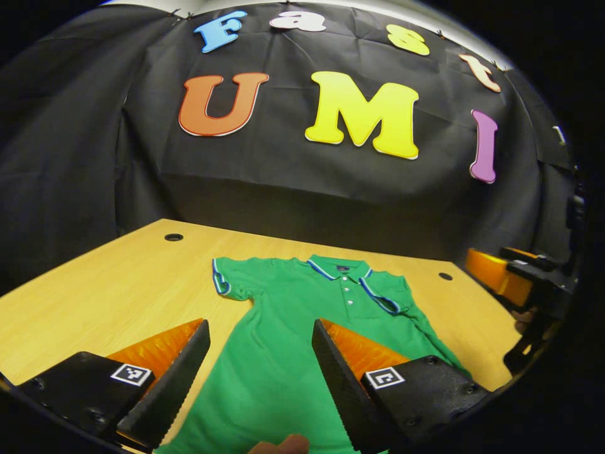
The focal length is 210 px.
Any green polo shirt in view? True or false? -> true
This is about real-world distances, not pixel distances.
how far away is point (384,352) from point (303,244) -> about 20.5 in
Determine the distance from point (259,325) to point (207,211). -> about 19.7 in
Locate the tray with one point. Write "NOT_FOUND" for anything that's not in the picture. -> NOT_FOUND
